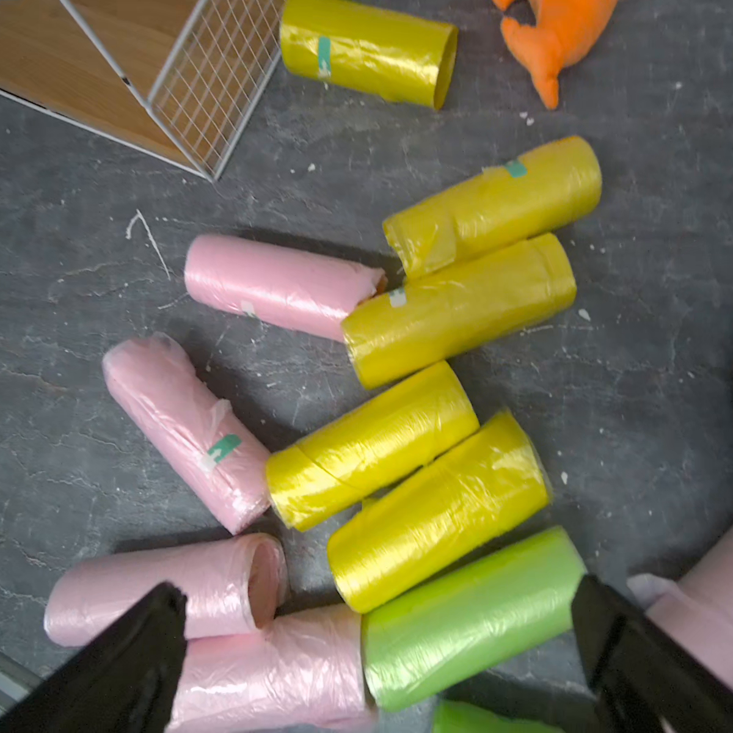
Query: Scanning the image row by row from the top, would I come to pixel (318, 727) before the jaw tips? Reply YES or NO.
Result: NO.
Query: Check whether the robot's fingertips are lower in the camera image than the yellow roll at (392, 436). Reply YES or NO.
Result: YES.
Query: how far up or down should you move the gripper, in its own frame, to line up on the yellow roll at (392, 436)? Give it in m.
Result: Down by 0.057 meters.
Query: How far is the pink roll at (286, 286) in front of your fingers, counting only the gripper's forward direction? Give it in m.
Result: Around 0.203 meters.
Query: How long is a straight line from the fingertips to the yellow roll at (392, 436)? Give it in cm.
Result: Around 15.3 centimeters.
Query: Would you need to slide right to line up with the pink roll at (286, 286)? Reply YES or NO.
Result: NO.
